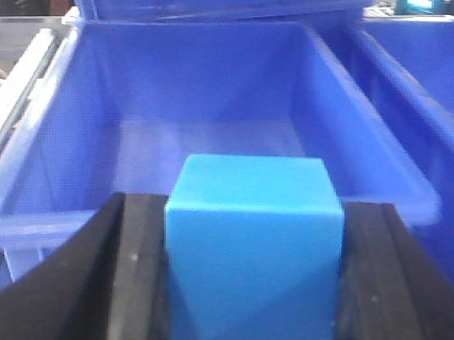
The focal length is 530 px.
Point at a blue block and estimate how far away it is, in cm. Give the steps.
Position in the image: (253, 223)
Opposite edges: (169, 256), (338, 263)
Size in the image = sqrt((338 - 169)**2 + (263 - 256)**2) = 169 px
Physical size ~ 3.3 cm
Distance = focal length * physical size / size in the image = 530 * 3.3 / 169 = 10.3 cm
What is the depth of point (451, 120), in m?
0.540
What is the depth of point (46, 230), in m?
0.380
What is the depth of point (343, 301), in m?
0.095
